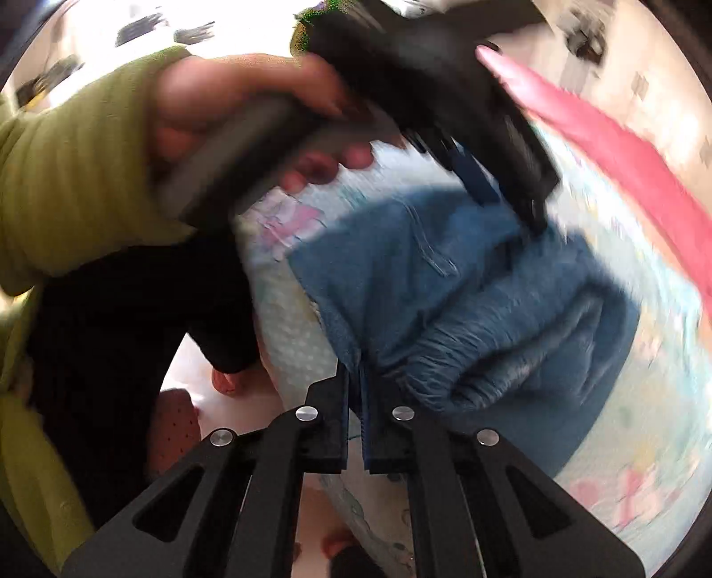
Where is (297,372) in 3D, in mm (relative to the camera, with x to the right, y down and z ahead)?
(-33, 47, 152)

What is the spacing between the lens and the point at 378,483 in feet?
0.379

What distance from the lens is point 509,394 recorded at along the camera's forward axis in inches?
4.58

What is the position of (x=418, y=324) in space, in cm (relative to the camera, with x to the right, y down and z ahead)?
(2.9, 1.4, 11.9)

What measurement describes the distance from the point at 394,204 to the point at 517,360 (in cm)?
10.6

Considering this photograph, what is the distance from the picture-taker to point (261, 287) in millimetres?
184

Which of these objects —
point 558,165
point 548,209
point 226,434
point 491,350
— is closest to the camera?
point 226,434

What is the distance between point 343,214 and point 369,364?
0.391 feet

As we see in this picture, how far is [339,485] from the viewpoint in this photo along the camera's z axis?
13.2 centimetres

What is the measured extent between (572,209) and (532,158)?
26.8 centimetres

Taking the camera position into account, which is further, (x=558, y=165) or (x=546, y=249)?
(x=558, y=165)

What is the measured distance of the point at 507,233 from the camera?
134 millimetres

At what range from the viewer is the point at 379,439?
70 millimetres

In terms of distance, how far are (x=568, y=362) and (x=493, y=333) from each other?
0.067m

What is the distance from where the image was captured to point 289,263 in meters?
0.150

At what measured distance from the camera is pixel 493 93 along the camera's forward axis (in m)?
0.066

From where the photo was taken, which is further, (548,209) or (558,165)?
(558,165)
